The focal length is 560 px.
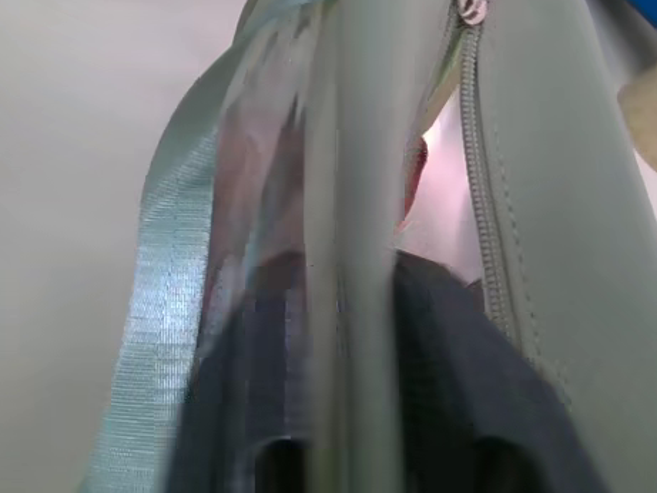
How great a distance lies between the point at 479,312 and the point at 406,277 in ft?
0.03

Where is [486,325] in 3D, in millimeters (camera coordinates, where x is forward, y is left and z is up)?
(72, -20, -10)

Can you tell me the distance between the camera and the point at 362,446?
7.1 cm

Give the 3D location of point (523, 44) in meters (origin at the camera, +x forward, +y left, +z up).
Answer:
(0.120, -0.040, 0.042)

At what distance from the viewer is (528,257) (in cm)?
9.8

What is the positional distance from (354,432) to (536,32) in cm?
9.4

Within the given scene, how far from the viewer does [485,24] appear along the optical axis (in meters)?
0.12

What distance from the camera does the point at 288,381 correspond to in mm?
64

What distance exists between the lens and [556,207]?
104 mm

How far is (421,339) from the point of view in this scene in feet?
0.23

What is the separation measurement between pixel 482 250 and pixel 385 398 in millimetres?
36

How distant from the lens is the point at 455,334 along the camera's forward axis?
0.07 m

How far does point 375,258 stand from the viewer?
79 millimetres

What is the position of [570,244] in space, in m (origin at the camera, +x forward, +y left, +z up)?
(0.102, -0.042, 0.000)

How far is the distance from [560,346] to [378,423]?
3.8cm

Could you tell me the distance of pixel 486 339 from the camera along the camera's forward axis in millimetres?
68
